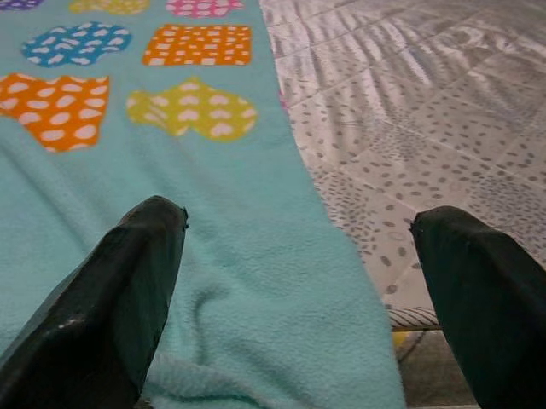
Is point (479, 33) at a shallower depth than point (516, 260)?
A: No B: Yes
A: No
Which is farther from the spot the photo was taken from, point (450, 61) or point (160, 148)?
A: point (450, 61) B: point (160, 148)
A: point (450, 61)
how far away is point (116, 227) from the camera in this shot
A: 7.6 cm B: 33.6 cm C: 15.9 cm
A: 7.6 cm
camera to point (265, 139) distance pls
A: 48.2 cm B: 20.4 cm C: 31.4 cm
C: 31.4 cm
From this vantage point, how far off is point (238, 165)?
A: 46.2 cm B: 123.1 cm C: 28.3 cm D: 75.4 cm
C: 28.3 cm
